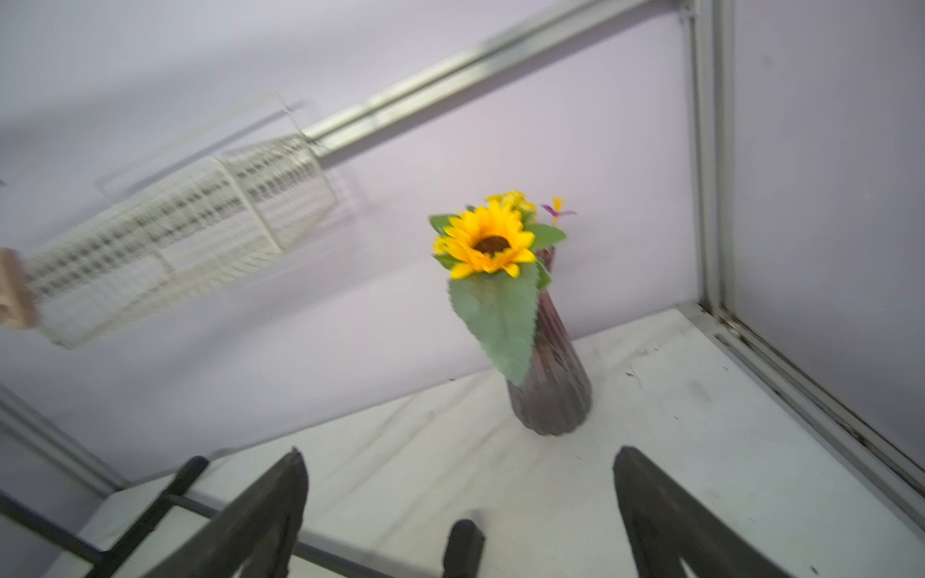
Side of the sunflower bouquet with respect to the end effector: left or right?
Right.
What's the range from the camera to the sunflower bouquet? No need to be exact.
0.29 meters.
